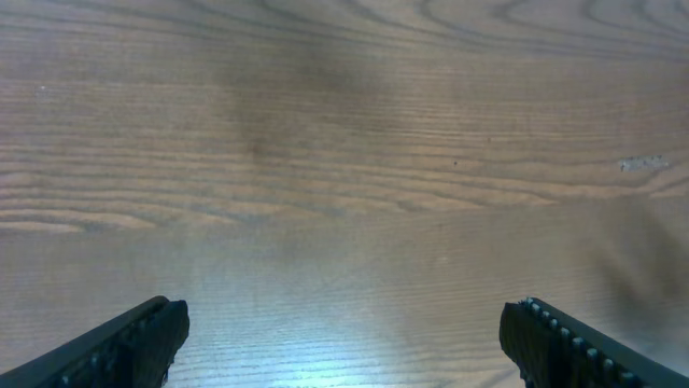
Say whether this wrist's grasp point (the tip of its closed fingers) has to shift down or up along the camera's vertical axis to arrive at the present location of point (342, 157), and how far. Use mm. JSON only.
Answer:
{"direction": "up", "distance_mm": 73}

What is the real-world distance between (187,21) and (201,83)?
0.226 feet

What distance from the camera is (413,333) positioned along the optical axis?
366mm

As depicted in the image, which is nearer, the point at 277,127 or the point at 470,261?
the point at 277,127

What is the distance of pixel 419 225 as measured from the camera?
38.2 centimetres

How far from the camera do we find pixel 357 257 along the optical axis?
36.4cm

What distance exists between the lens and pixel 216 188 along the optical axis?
1.129ft

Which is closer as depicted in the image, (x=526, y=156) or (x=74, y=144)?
(x=74, y=144)

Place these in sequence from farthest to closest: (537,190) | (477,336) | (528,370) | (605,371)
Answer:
(537,190)
(477,336)
(528,370)
(605,371)

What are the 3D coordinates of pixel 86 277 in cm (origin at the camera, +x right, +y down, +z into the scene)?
(-23.4, 7.5, 31.1)

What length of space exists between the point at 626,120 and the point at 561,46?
0.131m

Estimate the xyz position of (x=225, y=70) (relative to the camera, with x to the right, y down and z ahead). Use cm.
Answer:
(-12.6, -12.8, 36.1)

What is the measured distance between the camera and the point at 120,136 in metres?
0.332

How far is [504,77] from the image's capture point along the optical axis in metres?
0.431

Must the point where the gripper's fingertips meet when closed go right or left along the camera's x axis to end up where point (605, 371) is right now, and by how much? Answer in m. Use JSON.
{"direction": "right", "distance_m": 0.047}

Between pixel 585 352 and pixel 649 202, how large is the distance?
521 millimetres

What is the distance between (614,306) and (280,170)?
42.9 cm

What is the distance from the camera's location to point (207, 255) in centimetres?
33.4

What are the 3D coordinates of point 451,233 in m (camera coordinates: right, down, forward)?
(0.116, 0.043, 0.389)

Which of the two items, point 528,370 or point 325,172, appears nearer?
point 528,370

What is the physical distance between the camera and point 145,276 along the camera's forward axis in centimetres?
32.1

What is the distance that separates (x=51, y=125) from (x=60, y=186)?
0.059 m

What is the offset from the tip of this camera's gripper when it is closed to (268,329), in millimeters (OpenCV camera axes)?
(-75, 96, 242)

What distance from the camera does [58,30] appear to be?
13.09 inches

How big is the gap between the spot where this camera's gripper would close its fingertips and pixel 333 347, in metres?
0.279

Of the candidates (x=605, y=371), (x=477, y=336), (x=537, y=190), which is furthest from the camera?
(x=537, y=190)

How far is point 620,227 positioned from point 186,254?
509 millimetres
